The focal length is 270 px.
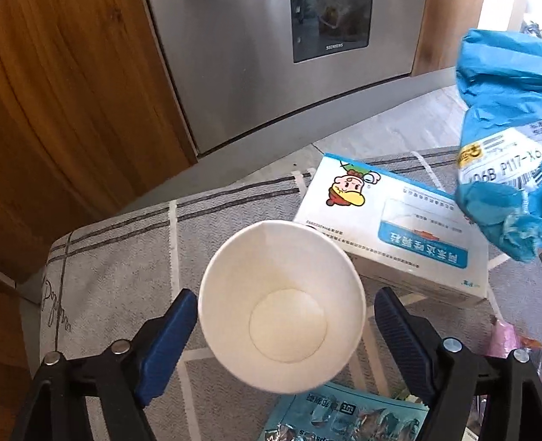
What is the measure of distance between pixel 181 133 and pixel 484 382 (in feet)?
1.439

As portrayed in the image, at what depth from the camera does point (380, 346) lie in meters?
0.157

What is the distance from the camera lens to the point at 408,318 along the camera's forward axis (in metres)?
0.082

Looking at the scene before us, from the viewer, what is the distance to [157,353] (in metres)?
0.071

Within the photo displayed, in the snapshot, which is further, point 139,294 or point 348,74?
point 348,74

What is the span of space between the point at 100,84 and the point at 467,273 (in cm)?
42.9

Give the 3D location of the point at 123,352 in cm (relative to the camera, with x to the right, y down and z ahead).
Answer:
(-4.6, 4.1, 6.6)

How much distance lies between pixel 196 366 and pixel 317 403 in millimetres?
85

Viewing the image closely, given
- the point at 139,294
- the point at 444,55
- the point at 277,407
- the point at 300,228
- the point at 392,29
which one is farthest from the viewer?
the point at 444,55

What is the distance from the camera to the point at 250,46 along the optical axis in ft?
1.103

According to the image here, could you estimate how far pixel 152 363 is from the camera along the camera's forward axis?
6.7 cm

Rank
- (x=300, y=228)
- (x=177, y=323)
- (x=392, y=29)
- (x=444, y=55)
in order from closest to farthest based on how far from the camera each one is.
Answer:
(x=177, y=323), (x=300, y=228), (x=392, y=29), (x=444, y=55)

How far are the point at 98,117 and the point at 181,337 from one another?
335mm

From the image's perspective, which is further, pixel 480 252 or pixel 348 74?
pixel 348 74

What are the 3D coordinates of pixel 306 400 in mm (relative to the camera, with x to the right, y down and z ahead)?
(21, 111, 136)

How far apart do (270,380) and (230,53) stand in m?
0.392

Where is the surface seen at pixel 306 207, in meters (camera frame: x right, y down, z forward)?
(0.025, -0.009, 0.187)

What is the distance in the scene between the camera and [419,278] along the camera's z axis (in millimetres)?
153

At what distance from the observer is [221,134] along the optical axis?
440 mm

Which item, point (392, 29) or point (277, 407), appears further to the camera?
point (392, 29)

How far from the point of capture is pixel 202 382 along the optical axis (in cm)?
15.3

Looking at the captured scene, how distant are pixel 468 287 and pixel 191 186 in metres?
0.464

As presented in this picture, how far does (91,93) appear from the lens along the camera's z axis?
0.255 meters
